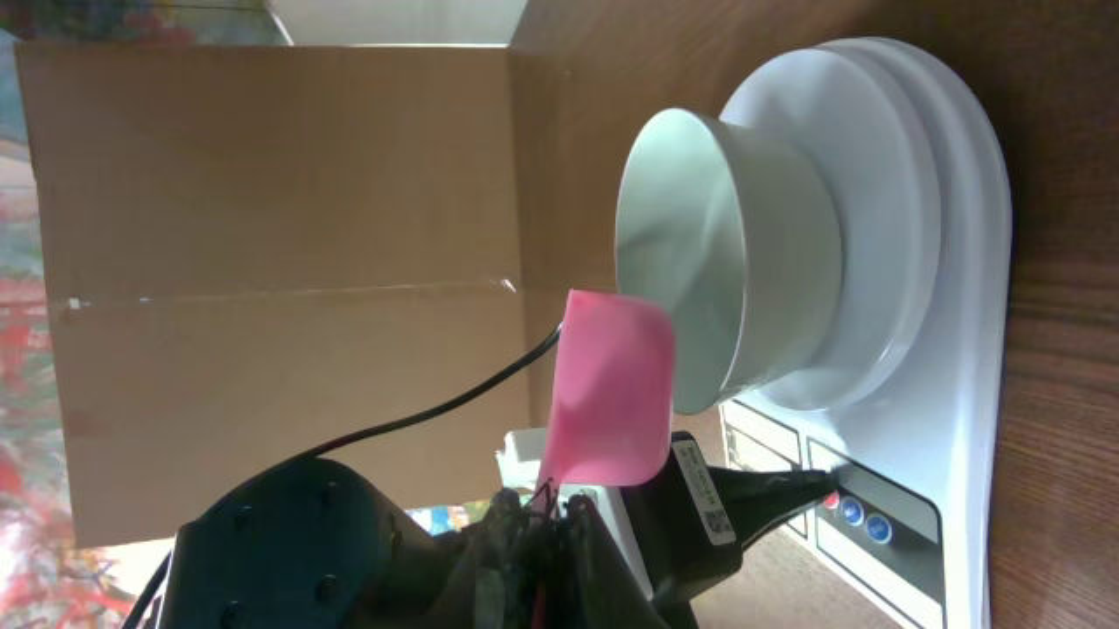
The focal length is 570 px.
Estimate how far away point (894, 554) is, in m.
0.212
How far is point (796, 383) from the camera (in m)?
0.227
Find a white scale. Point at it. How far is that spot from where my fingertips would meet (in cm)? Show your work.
Where the fingertips would meet: at (553, 522), depth ≈ 9.5 cm
White scale: at (887, 407), depth ≈ 20.3 cm
Ahead = object depth - fingertip depth = 20.3 - 9.5 = 10.8 cm
Right of the fingertips ≈ 12.0 cm
Down from the fingertips ≈ -0.1 cm
Straight-line distance = sqrt(ahead^2 + right^2 + down^2) = sqrt(10.8^2 + 12.0^2 + (-0.1)^2) = 16.1 cm
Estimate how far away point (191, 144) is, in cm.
89.2
